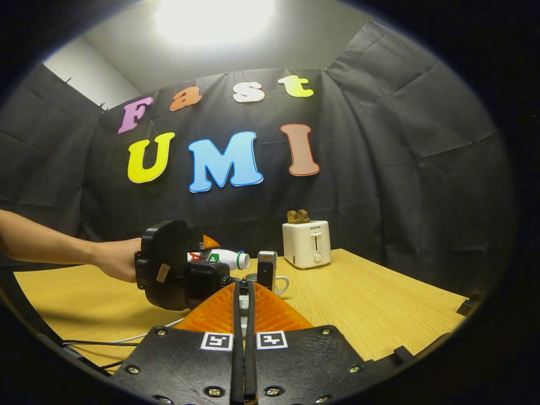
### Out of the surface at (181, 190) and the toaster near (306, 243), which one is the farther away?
the surface at (181, 190)

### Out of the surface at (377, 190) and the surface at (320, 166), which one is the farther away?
the surface at (320, 166)

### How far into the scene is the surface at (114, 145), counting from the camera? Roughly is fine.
799 mm

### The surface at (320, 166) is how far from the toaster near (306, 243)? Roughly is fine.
464 mm

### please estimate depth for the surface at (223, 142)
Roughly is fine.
825 mm

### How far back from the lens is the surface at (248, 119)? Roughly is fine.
866 mm

